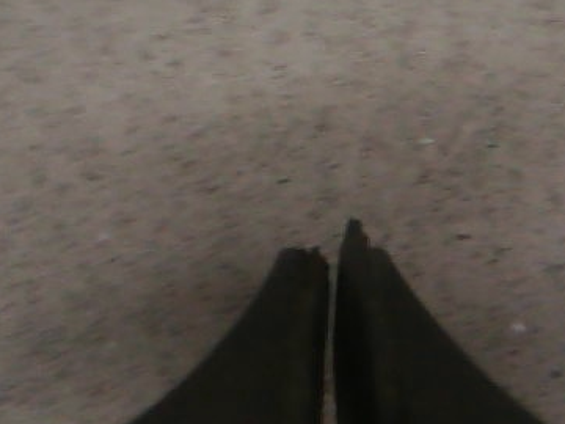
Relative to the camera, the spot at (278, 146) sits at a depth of 27 cm.
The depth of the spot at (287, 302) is 10 cm.
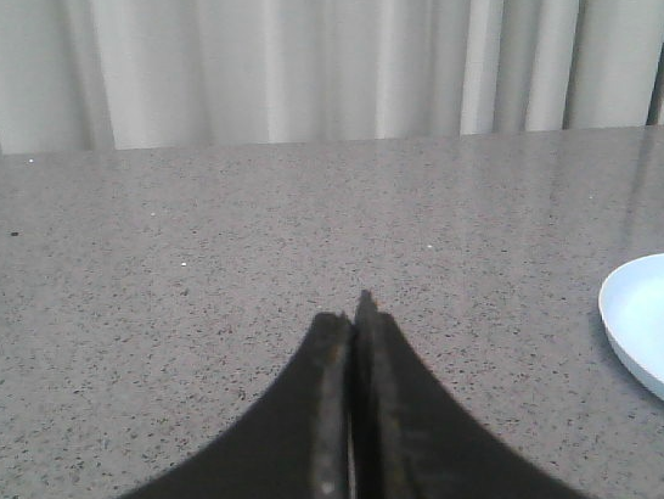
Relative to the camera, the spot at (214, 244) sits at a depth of 51 cm.
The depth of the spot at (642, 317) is 39 cm.
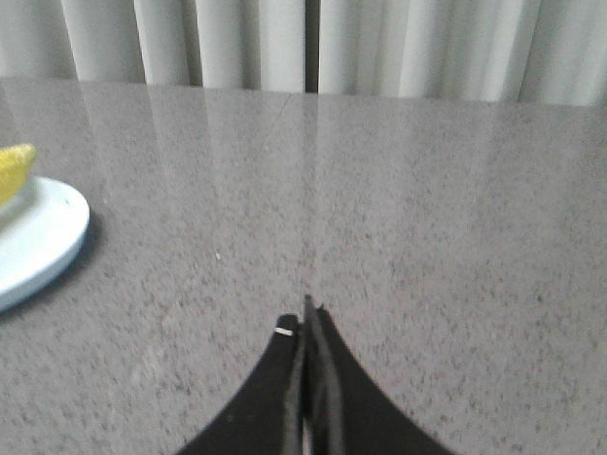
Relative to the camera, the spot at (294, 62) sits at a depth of 68 cm.
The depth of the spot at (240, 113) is 62 cm.
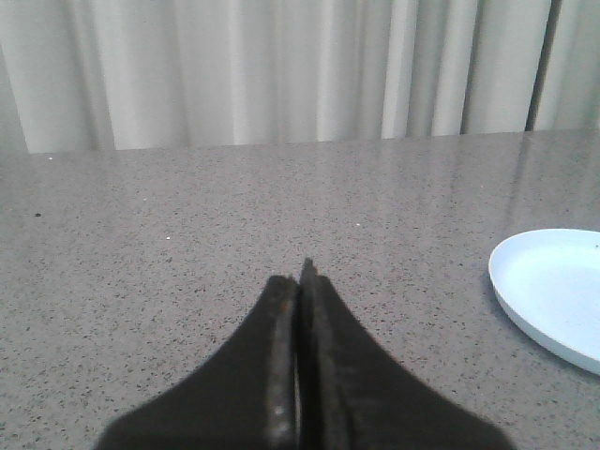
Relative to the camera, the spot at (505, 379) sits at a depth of 30 cm.
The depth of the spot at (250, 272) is 42 cm.
